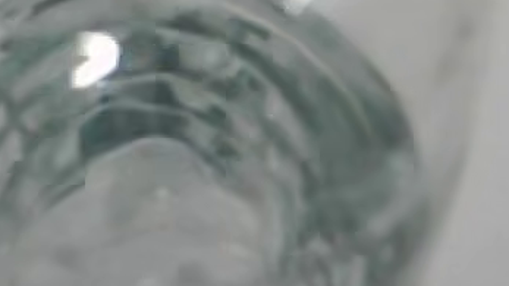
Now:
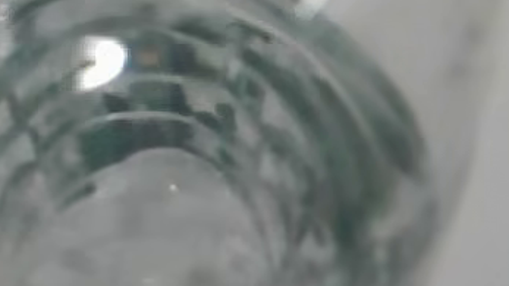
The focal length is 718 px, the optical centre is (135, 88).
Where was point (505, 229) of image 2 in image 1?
out of view
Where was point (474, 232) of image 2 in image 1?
out of view
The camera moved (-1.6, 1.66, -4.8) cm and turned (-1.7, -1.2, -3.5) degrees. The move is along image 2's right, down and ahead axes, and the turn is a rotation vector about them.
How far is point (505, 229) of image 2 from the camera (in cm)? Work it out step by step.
Match in image 1: out of view, so can't triangulate
Depth ~ 24.8 cm
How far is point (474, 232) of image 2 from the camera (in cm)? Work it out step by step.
Match in image 1: out of view, so can't triangulate
Depth ~ 24.6 cm
